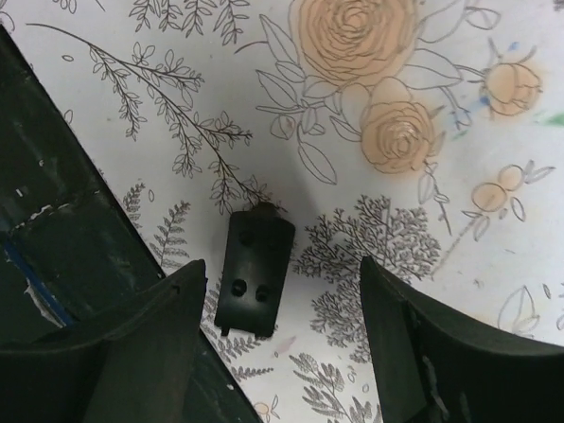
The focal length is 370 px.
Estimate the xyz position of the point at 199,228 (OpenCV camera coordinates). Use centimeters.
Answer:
(-3.5, 0.7, 15.9)

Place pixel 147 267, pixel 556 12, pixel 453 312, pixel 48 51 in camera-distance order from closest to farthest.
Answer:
pixel 453 312 < pixel 556 12 < pixel 48 51 < pixel 147 267

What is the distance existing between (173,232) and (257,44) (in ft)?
0.273

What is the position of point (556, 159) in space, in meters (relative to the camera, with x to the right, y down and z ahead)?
(0.098, -0.019, 0.131)

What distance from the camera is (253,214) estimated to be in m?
0.147

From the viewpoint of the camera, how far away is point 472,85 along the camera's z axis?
12.5 cm

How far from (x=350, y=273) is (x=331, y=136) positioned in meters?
0.059

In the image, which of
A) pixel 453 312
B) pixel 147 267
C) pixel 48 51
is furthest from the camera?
pixel 147 267

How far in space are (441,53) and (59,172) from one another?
0.157 m

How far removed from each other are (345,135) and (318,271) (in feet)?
0.194

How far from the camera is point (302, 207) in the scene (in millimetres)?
149

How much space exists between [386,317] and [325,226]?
0.052m

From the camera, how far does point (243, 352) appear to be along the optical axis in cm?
18.4

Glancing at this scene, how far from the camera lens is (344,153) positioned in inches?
5.47

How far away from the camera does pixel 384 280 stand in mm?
116

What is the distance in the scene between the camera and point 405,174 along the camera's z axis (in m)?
0.139

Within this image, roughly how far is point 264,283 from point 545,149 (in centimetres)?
11.5

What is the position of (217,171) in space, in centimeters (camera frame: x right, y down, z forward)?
(-2.6, -1.6, 14.8)

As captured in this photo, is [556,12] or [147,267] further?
[147,267]

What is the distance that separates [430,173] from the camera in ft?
0.453

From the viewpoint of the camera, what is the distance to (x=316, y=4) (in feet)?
0.396

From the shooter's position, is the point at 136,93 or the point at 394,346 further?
the point at 136,93
